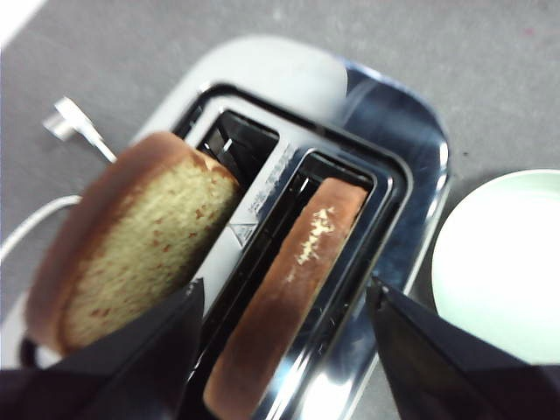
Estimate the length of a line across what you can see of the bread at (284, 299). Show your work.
True size ≈ 2.1 cm
Edge pixels: (259, 286), (307, 312)
Size in pixels = sqrt((307 - 259)^2 + (312 - 286)^2) = 55 px
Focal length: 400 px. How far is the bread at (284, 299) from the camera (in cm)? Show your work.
Distance = focal length * true size / size in pixels = 400 * 2.1 / 55 = 15.3 cm
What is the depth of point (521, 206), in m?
0.35
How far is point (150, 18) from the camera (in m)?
0.47
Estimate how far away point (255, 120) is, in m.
0.21
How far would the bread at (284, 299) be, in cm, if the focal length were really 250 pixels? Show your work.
Distance = focal length * true size / size in pixels = 250 * 2.1 / 55 = 9.5 cm
